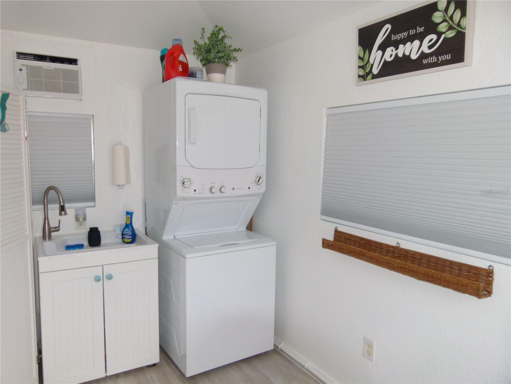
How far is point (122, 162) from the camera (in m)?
2.656
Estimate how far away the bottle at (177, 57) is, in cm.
246.0
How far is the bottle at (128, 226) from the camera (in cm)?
250.4
